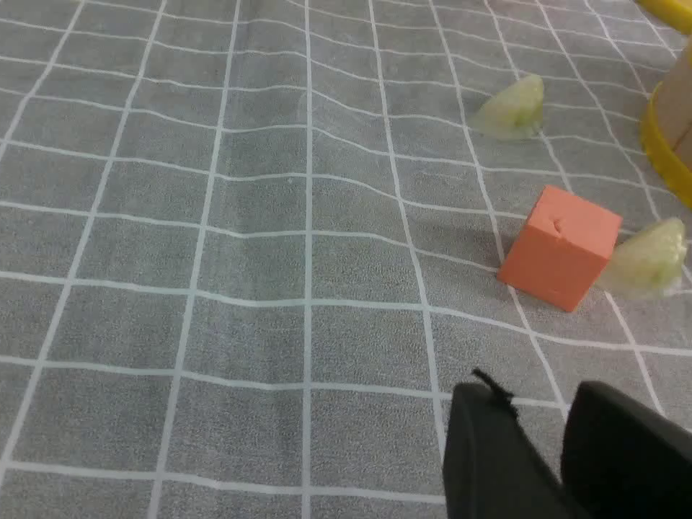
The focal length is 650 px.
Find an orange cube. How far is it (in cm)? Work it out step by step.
Location: (561, 251)
Edges: (538, 297), (586, 201)
Span in the image = √((586 - 538)² + (297 - 201)²) = 107 px
True span ≈ 4.7 cm
Distance = focal length × true span / span in the image = 650 × 4.7 / 107 = 28.6 cm
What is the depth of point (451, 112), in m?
0.388
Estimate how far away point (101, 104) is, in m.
0.341
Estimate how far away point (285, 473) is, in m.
0.213
